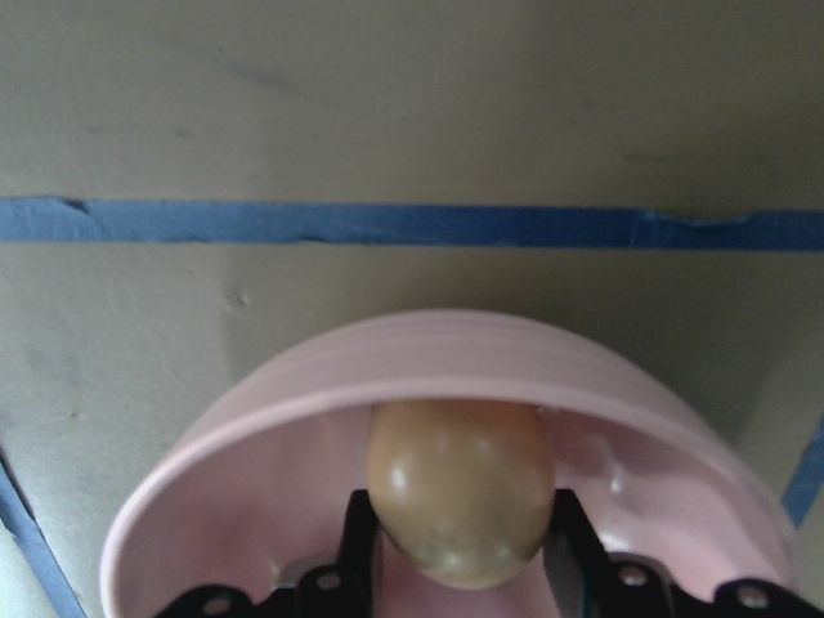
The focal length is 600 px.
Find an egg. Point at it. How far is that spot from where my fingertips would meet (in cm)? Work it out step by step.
Where the fingertips would meet: pixel (461, 524), depth: about 16.0 cm
Egg: pixel (458, 469), depth: about 12.6 cm
Ahead = object depth - fingertip depth = 12.6 - 16.0 = -3.4 cm
Right of the fingertips: about -0.3 cm
Down from the fingertips: about -2.4 cm
Straight-line distance = sqrt(ahead^2 + right^2 + down^2) = sqrt((-3.4)^2 + (-0.3)^2 + (-2.4)^2) = 4.2 cm
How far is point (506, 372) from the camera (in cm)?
8.9
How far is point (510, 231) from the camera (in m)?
0.129
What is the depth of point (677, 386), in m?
0.151
